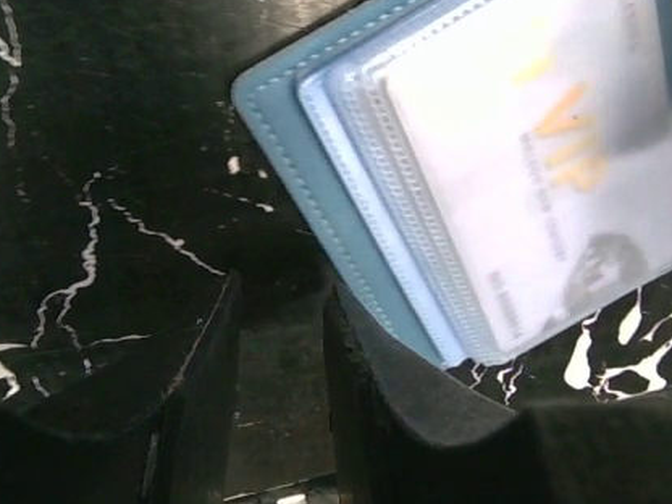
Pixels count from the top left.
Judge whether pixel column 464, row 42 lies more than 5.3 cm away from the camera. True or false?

true

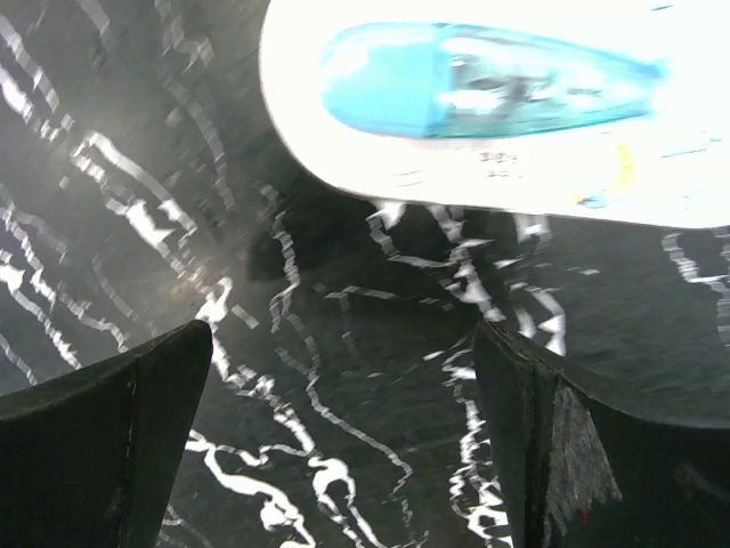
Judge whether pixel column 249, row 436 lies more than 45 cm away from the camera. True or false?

false

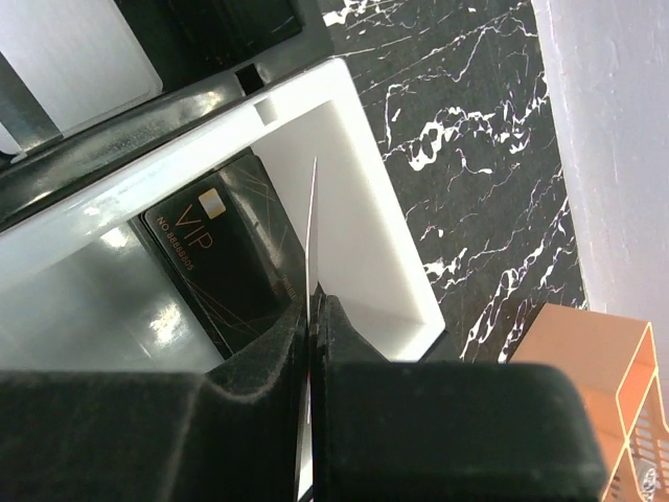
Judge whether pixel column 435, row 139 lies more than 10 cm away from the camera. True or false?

true

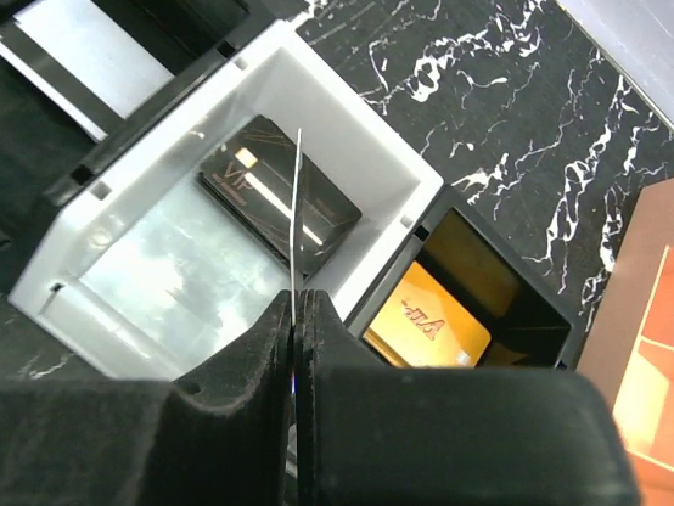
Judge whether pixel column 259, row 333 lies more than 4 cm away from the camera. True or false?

true

